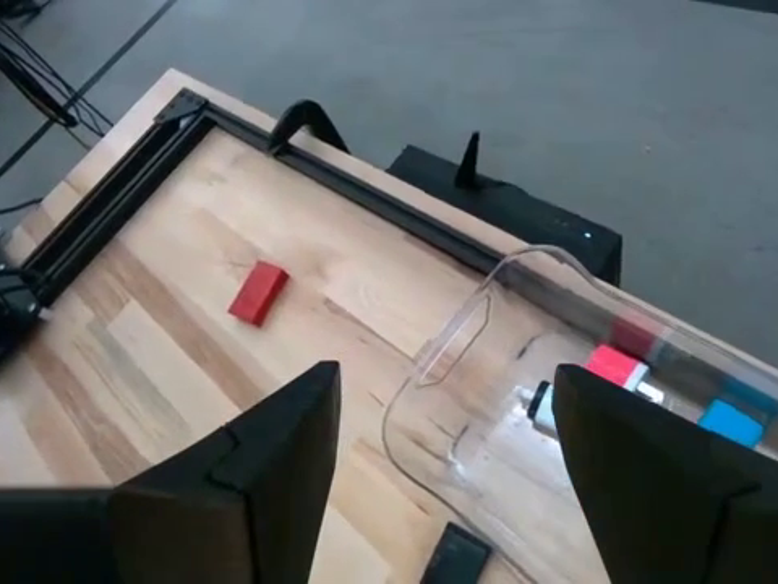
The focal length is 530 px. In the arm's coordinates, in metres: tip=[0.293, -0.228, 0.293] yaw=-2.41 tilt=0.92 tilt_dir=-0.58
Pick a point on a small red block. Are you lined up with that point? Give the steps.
Small red block: at (266, 278)
Going straight down, the gripper lands at: (556, 529)
Error right in the image ≈ -0.247 m
Error up in the image ≈ 0.238 m
Image right, in the arm's axes = (cos(yaw), sin(yaw)) = (cos(-2.41), sin(-2.41)) = (-0.744, -0.668)
Image up, in the arm's axes = (-sin(yaw), cos(yaw)) = (0.668, -0.744)
Move = error right * image right + error up * image up = -0.247 * (-0.744, -0.668) + 0.238 * (0.668, -0.744) = (0.343, -0.012) m
New position = tip + move = (0.293, -0.228) + (0.343, -0.012) = (0.636, -0.240) m
Length of the move = sqrt(0.343^2 + (-0.012)^2) = 0.343 m
Lined up (within 0.02 m)? 0.343 >= 0.02, so no
